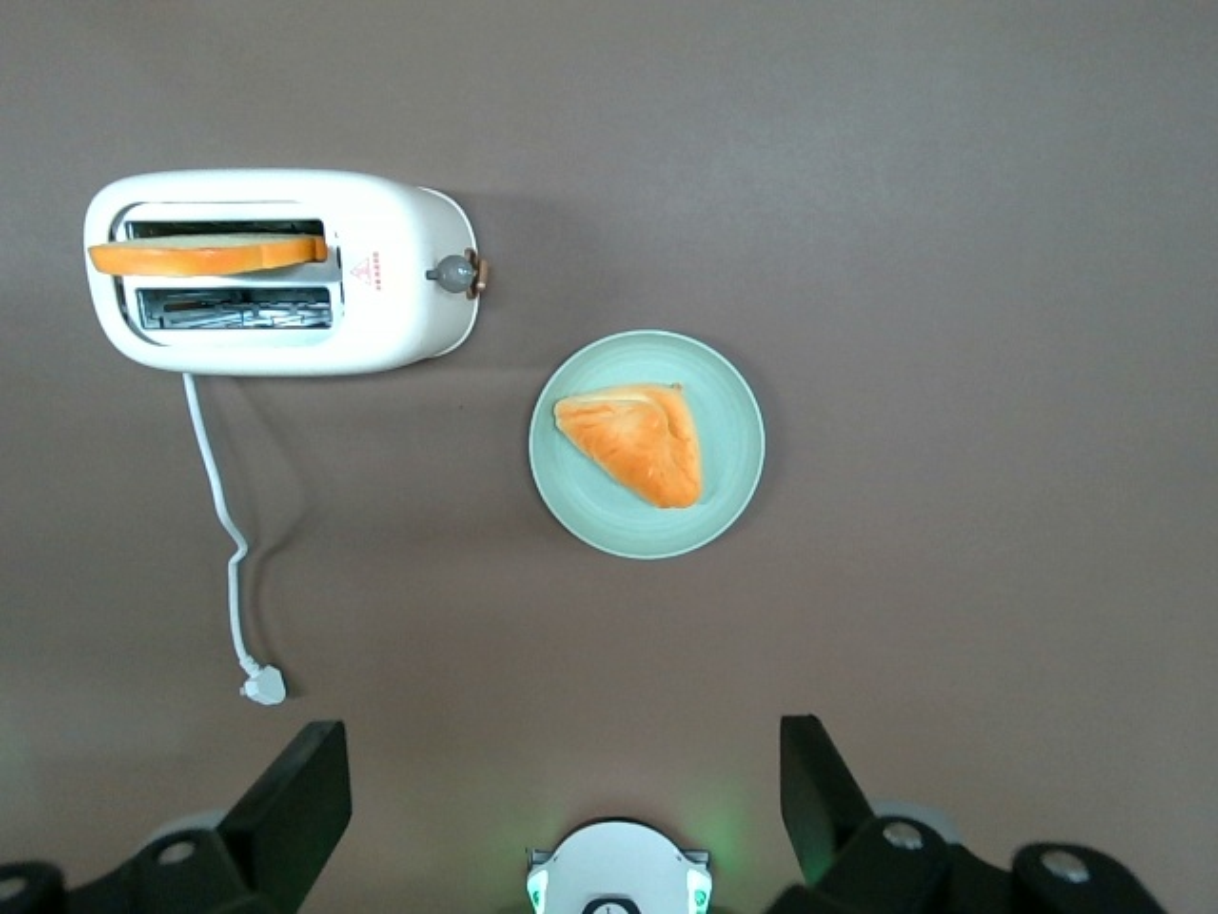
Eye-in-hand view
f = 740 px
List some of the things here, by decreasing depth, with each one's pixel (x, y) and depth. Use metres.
light green plate: [596, 511], 0.651 m
triangular bread pastry: [644, 435], 0.595 m
white toaster: [398, 277], 0.459 m
bread slice: [236, 252], 0.407 m

